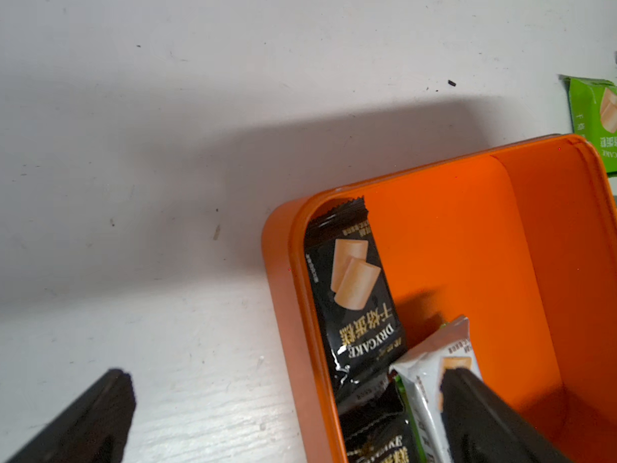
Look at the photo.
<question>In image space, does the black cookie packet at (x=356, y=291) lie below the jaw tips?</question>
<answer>No.</answer>
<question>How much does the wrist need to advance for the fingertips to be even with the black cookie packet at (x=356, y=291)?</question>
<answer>About 2.5 in.</answer>
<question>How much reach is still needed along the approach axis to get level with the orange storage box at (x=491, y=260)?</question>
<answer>About 4.7 in.</answer>
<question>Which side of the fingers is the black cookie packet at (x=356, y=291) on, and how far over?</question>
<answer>Right 1.3 in.</answer>
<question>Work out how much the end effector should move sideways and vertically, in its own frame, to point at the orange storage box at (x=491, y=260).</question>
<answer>Right 5.3 in, down 2.1 in.</answer>
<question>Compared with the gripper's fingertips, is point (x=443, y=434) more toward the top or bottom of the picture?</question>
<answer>Bottom.</answer>
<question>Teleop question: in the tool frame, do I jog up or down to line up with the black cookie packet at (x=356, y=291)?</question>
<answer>Down.</answer>
